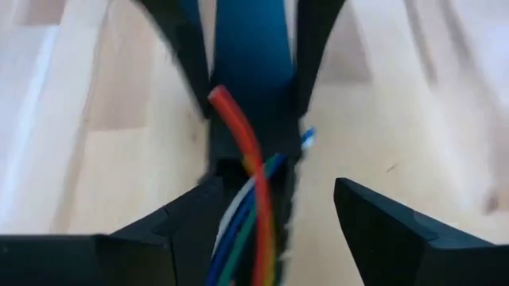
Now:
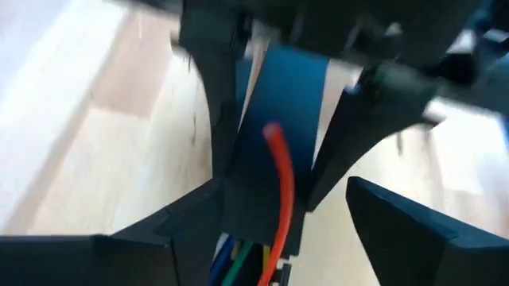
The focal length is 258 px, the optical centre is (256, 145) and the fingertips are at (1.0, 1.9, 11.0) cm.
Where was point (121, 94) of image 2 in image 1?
[113, 109]
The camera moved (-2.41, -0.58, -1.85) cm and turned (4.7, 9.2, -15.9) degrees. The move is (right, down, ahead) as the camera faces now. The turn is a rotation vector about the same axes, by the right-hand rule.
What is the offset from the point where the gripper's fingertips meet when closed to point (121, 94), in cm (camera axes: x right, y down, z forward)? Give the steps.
Same point in image 1: (113, 109)
Lens distortion: small
With the camera's turn undone = (113, 109) rotated by (-4.7, -9.2, 15.9) degrees = (71, 80)
Disparity in x = 71 - 121 = -50 px
Pixels from centre = 71 - 256 = -185 px
Depth = (focal length × move right - pixels from centre × move ahead) / disparity = (258 × (-2.41) - (-185) × (-1.85)) / (-50) = (-621.78 - 342.25) / (-50) = -964.03 / (-50) = 19.3 cm
Right of the camera = (x - centre x) × depth / focal length = (121 - 256) × 19.3 / 258 = -10.1 cm
Down from the camera = (y - centre y) × depth / focal length = (94 - 145) × 19.3 / 258 = -3.8 cm
From the fingertips = (right, down, depth) - fingertips = (-10.1, -3.8, 19.3) - (1.0, 1.9, 11.0) = (-11.1, -5.7, 8.3) cm
Between the fingers? no
